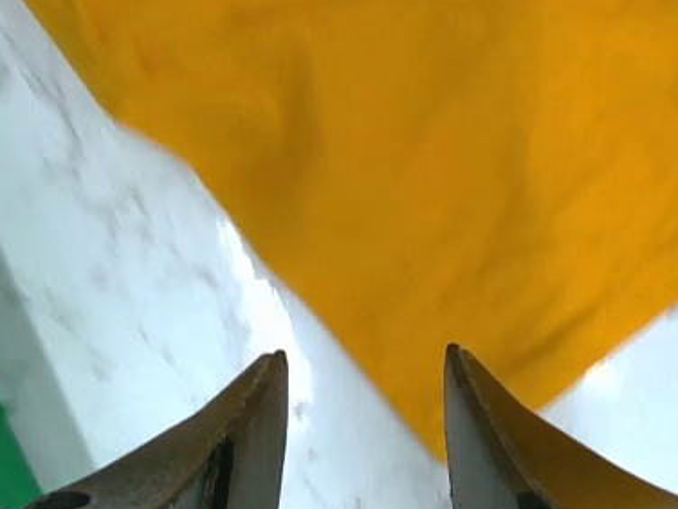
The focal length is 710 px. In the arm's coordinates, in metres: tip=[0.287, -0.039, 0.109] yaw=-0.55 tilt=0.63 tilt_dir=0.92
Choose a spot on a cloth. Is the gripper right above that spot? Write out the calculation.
Cloth: at (442, 64)
Spot straight below the gripper: (346, 262)
Error right in the picture ≈ 0.030 m
Error up in the picture ≈ 0.063 m
Picture right, in the arm's axes = (cos(yaw), sin(yaw)) = (cos(-0.55), sin(-0.55)) = (0.853, -0.523)
Picture up, in the arm's axes = (-sin(yaw), cos(yaw)) = (0.523, 0.853)
Move = error right × picture right + error up × picture up = 0.030 × (0.853, -0.523) + 0.063 × (0.523, 0.853) = (0.059, 0.038) m
Target = tip + move = (0.287, -0.039) + (0.059, 0.038) = (0.346, -0.001) m
Length of the move = √(0.059² + 0.038²) = 0.070 m
Lined up (within 0.02 m)? 0.070 ≥ 0.02, so no
